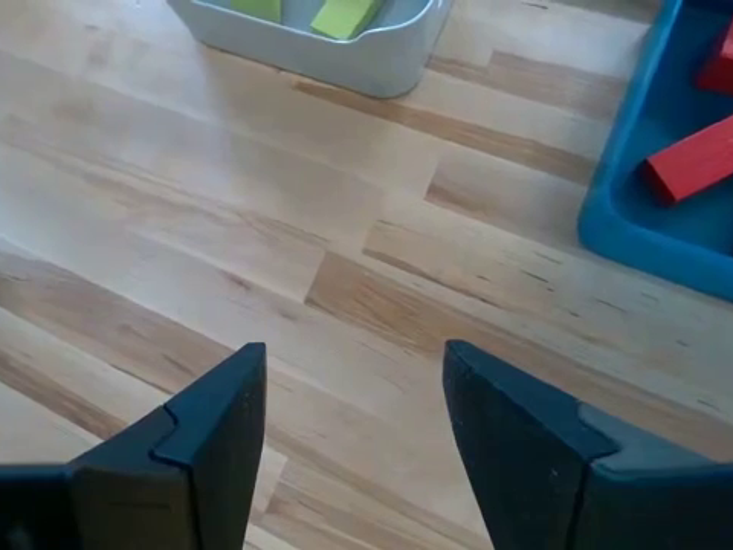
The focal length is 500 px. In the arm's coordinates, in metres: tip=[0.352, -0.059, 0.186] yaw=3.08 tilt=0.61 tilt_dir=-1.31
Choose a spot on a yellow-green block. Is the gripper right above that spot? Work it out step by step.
Yellow-green block: pixel (350, 23)
Going straight down, the gripper lands at: (402, 375)
Offset right in the picture ≈ -0.025 m
Offset up in the picture ≈ 0.230 m
Picture right, in the arm's axes = (cos(yaw), sin(yaw)) = (cos(3.08), sin(3.08)) = (-0.998, 0.062)
Picture up, in the arm's axes = (-sin(yaw), cos(yaw)) = (-0.062, -0.998)
Move = offset right * picture right + offset up * picture up = -0.025 * (-0.998, 0.062) + 0.230 * (-0.062, -0.998) = (0.011, -0.231) m
Goal = tip + move = (0.352, -0.059) + (0.011, -0.231) = (0.363, -0.290) m
Distance to move = sqrt(0.011^2 + (-0.231)^2) = 0.231 m
Lined up (within 0.02 m)? 0.231 >= 0.02, so no
